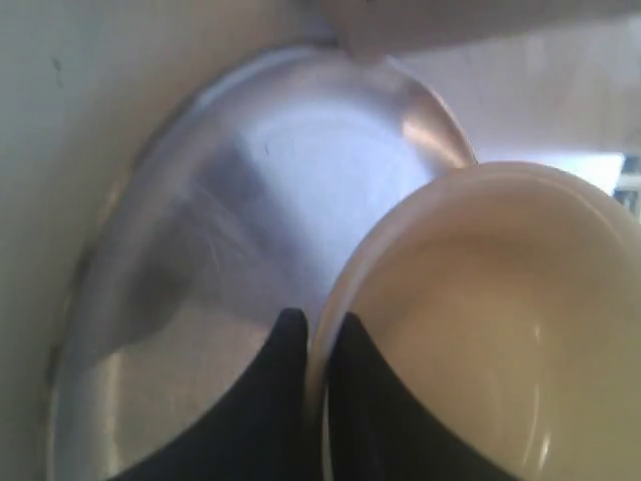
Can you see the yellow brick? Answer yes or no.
no

Locate the silver tray and estimate the distance from the camera (millimetres).
x=251, y=180, 197 millimetres

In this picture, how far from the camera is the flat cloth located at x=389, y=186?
I can't see the flat cloth here.

Distance of the spot at pixel x=541, y=128 from the lens?
It's roughly 378 millimetres from the lens.

What's the camera depth reading for the spot at pixel x=388, y=137?
252 millimetres.

